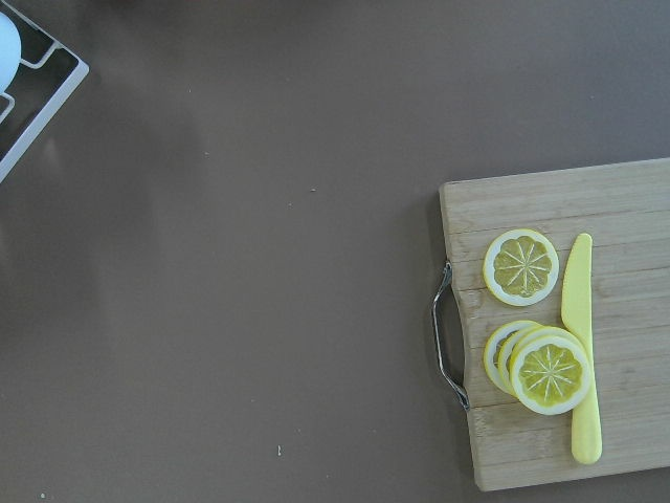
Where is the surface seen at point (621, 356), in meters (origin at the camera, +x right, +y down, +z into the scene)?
(0.218, 0.078, 0.370)

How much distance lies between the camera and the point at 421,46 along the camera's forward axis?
39.4cm

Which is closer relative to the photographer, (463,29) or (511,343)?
(511,343)

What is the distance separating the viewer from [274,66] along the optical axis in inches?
15.36

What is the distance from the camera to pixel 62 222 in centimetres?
38.1

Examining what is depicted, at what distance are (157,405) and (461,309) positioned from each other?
24.6 cm

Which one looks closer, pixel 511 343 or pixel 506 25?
pixel 511 343

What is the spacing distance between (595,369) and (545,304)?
6.2 centimetres

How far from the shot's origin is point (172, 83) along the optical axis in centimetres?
38.7

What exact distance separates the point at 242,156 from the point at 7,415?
0.888 ft

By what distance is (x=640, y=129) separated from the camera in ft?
1.298

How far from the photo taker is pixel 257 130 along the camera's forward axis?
0.388 meters

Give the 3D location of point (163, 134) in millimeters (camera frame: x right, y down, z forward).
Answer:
(-136, -95, 386)

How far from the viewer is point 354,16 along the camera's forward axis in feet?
1.289

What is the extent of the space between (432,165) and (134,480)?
13.37 inches

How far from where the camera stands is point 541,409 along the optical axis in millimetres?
352

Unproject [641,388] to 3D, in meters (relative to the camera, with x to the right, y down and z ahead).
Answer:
(0.233, 0.102, 0.370)

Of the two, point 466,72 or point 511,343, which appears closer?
point 511,343

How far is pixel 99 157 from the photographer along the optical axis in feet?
1.259

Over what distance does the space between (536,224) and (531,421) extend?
0.149 m

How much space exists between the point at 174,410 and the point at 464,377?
0.744 ft
